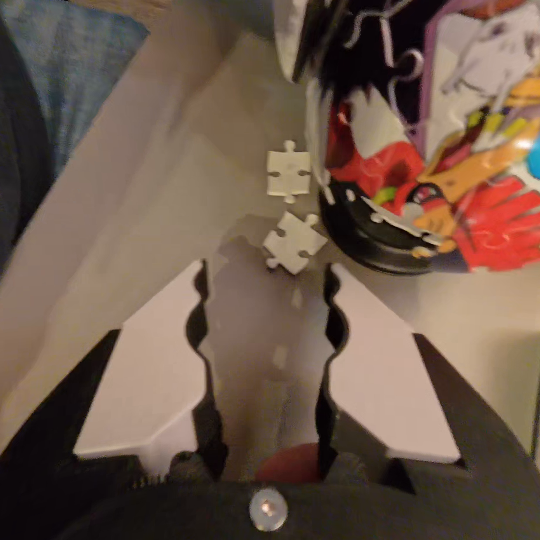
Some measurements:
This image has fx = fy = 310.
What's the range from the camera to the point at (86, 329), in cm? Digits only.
16

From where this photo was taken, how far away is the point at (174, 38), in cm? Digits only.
24

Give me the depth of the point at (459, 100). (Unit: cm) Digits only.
8

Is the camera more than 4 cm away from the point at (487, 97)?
yes

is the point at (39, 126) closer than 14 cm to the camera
no

